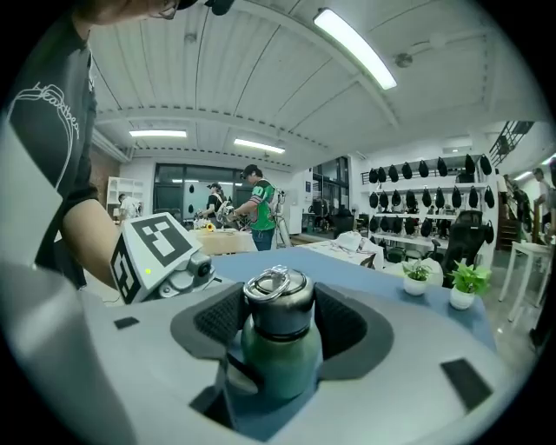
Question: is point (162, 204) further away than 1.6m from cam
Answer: yes

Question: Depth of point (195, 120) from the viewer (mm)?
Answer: approximately 1761mm

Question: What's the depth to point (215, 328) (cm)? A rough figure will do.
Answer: approximately 7cm

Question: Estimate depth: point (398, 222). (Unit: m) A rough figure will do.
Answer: approximately 1.58m

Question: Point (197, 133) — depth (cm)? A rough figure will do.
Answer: approximately 242cm

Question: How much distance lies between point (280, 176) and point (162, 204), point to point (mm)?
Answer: approximately 4078mm

